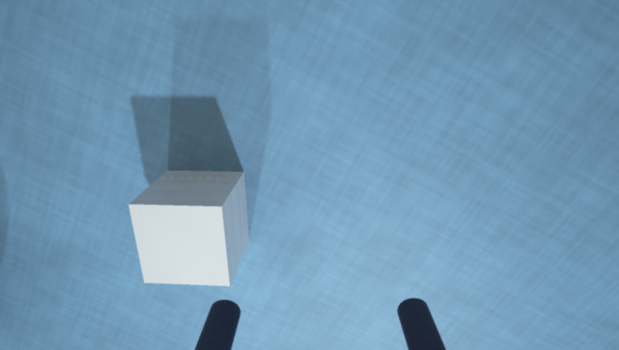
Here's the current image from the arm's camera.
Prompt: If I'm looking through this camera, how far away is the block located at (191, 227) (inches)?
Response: 7.9 inches

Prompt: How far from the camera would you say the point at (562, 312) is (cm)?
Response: 26.2 centimeters

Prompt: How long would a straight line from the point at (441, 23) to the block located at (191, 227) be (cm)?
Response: 16.9 centimeters

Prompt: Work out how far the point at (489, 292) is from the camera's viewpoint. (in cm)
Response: 26.1 centimeters

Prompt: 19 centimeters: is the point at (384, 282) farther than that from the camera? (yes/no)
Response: yes

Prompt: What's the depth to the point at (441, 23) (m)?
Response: 0.202 meters

